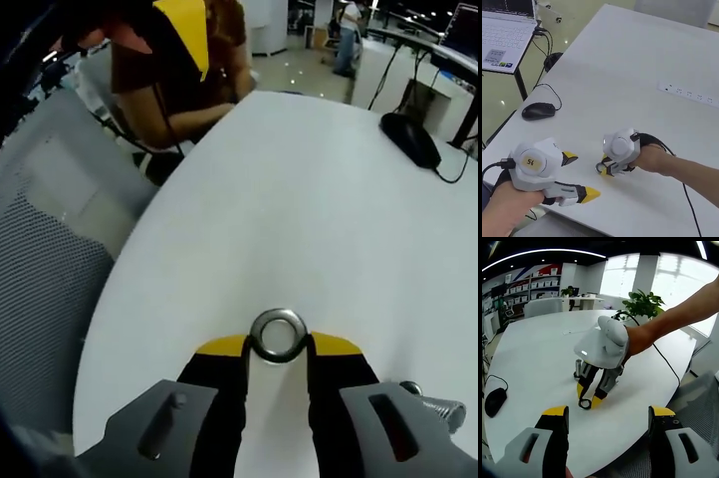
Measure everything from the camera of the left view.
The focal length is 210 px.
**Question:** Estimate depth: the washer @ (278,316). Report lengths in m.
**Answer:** Estimated at 0.126 metres.

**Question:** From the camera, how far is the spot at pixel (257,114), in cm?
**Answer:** Roughly 26.5 centimetres from the viewpoint.

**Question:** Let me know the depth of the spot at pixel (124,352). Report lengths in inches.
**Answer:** I'd say 5.3 inches.

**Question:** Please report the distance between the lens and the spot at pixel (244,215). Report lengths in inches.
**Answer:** Around 7.0 inches.

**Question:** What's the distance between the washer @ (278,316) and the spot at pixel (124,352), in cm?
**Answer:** I get 12.7 centimetres.

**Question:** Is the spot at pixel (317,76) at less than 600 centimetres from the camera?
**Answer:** yes

